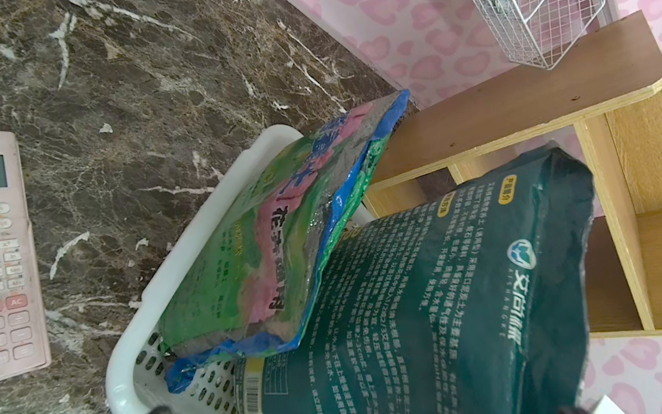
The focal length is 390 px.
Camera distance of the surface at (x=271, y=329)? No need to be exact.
I'd estimate 22 centimetres.
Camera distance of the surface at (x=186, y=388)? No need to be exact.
36 centimetres, roughly.
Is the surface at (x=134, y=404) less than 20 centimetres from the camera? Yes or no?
No.
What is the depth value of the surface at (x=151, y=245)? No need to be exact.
Estimated at 38 centimetres.
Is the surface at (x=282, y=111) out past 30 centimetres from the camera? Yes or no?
Yes.
